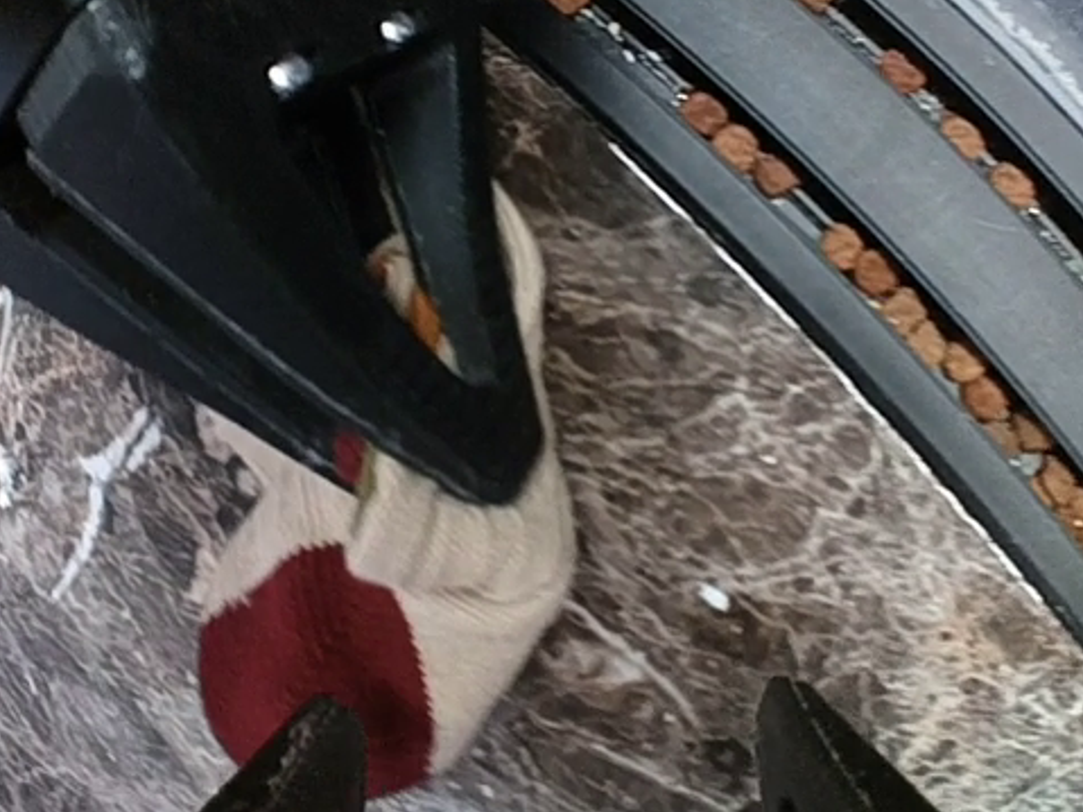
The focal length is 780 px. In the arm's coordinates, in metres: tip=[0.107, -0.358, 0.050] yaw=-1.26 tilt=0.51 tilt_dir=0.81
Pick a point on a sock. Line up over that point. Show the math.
Sock: pixel (374, 609)
Where the gripper would land: (618, 626)
Error right in the image ≈ -0.033 m
Error up in the image ≈ 0.011 m
Image right, in the arm's axes = (cos(yaw), sin(yaw)) = (cos(-1.26), sin(-1.26)) = (0.306, -0.952)
Image up, in the arm's axes = (-sin(yaw), cos(yaw)) = (0.952, 0.306)
Move = error right × image right + error up × image up = -0.033 × (0.306, -0.952) + 0.011 × (0.952, 0.306) = (0.000, 0.035) m
Target = tip + move = (0.107, -0.358) + (0.000, 0.035) = (0.107, -0.323) m
Length of the move = √(0.000² + 0.035²) = 0.035 m
Lined up already (within 0.02 m)? 0.035 ≥ 0.02, so no
